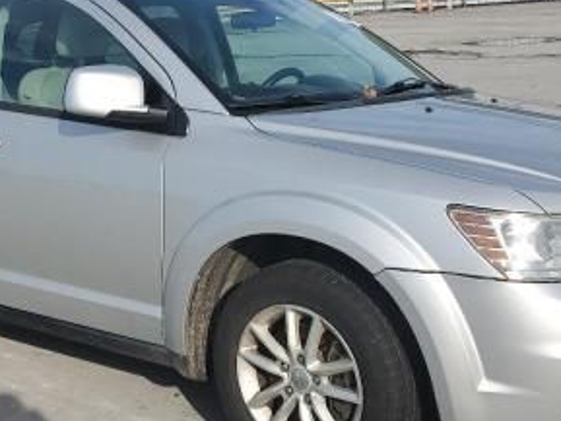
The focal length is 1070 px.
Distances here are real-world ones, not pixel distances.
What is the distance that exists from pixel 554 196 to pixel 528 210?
4.2 inches

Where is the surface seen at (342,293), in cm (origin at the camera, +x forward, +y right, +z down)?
(343, 20, 27)

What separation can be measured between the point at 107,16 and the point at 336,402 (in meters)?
1.75

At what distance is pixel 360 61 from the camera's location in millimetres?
4719

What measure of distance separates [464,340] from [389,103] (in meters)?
1.27

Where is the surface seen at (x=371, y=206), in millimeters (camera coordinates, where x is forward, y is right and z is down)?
(3384, 285, -11)

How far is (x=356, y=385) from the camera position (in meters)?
3.49

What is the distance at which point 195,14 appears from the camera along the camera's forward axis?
4421 mm

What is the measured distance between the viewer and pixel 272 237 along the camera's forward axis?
370cm

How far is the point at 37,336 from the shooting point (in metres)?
5.29

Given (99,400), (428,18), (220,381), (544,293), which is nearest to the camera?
(544,293)

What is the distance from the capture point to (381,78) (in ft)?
15.1

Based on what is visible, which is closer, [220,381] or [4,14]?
[220,381]

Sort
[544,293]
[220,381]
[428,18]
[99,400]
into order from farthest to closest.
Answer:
[428,18] → [99,400] → [220,381] → [544,293]

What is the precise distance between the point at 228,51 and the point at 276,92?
36 centimetres

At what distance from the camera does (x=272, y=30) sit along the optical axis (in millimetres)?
4730

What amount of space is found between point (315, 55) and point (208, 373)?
1.47 metres

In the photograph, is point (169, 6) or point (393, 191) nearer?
point (393, 191)

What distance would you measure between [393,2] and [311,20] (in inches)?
1418

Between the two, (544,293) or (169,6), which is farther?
(169,6)

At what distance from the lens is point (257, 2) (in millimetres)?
4825

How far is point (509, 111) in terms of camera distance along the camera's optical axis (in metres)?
4.34

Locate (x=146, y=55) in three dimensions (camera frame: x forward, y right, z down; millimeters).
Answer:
(4041, -506, -584)
